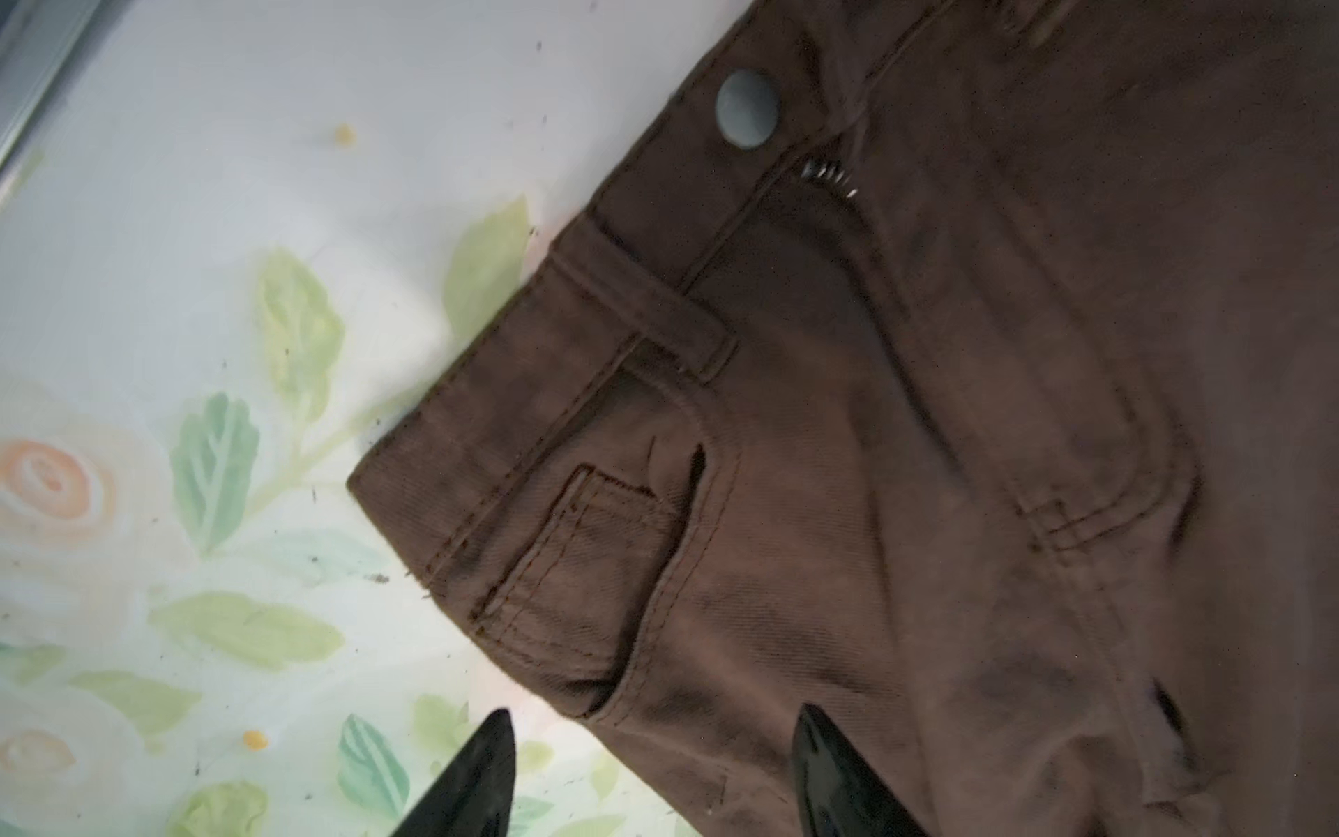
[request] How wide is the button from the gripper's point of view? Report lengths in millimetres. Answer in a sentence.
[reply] In reality, the button is 17 millimetres wide.
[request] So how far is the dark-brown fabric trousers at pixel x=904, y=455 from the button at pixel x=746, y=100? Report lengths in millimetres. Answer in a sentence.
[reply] The vector from the dark-brown fabric trousers at pixel x=904, y=455 to the button at pixel x=746, y=100 has a length of 107 millimetres.
